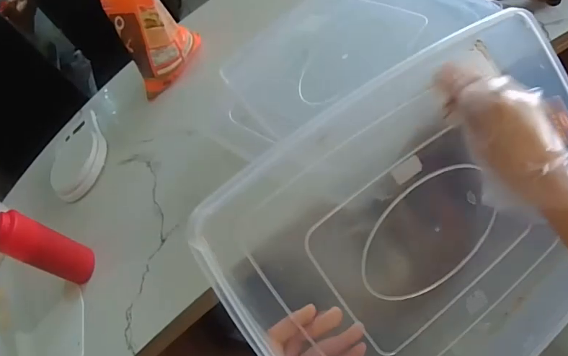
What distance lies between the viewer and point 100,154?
2.607 ft

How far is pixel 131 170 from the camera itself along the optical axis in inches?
29.89

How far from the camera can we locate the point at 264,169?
0.286 meters

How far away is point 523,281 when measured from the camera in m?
0.406

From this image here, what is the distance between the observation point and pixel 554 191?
0.296 meters

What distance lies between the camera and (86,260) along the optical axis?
68.1cm

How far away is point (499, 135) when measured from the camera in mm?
324

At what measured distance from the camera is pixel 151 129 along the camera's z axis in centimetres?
78.5

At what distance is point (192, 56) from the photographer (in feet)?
2.708
